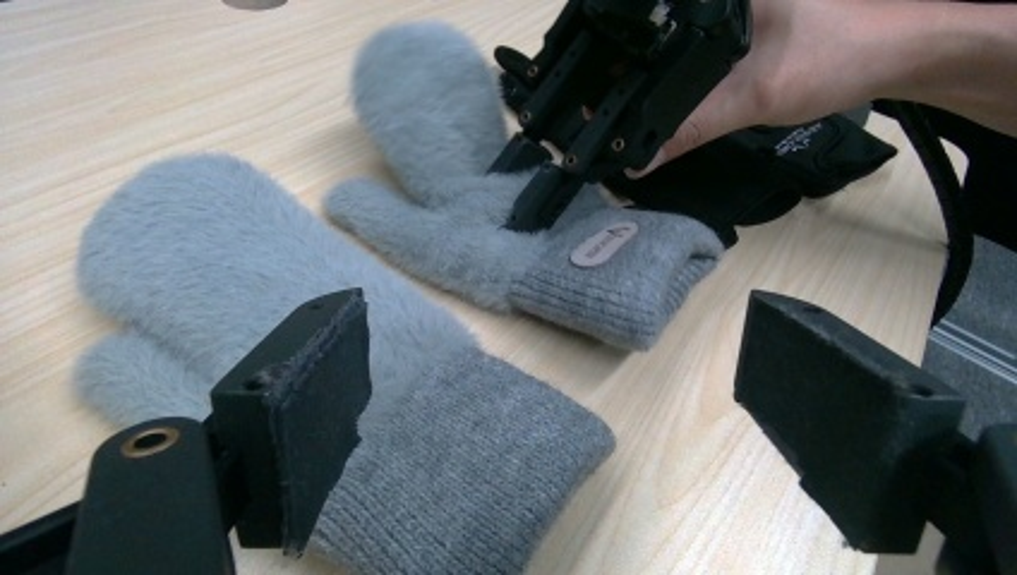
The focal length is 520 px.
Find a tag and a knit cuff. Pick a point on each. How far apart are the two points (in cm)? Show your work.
Tag: at (605, 243), depth ~ 21.9 cm
Knit cuff: at (461, 480), depth ~ 15.2 cm
Difference across the image ~ 9.3 cm
Depth difference = 21.9 - 15.2 = 6.7 cm
Straight-line distance = sqrt(difference across the image**2 + depth difference**2) = sqrt(9.3**2 + 6.7**2) = 11.5 cm
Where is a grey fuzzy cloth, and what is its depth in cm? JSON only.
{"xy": [603, 274], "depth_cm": 20.5}
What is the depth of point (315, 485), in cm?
7.3
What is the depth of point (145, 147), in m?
0.279
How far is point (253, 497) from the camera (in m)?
0.066
